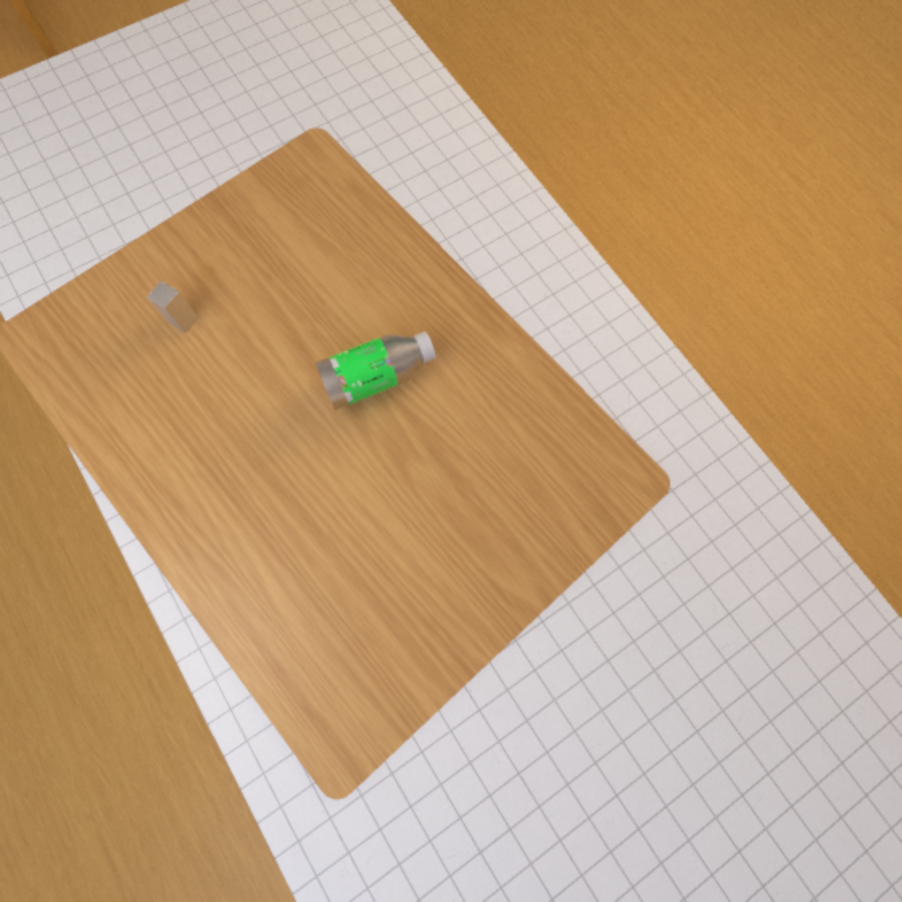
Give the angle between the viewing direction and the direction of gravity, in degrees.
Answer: roughly 17°
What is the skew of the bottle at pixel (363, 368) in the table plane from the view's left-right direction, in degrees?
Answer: roughly 24°
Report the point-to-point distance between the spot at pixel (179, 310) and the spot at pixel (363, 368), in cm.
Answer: roughly 20.7 cm
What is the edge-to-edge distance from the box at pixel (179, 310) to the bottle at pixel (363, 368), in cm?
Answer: roughly 15.1 cm
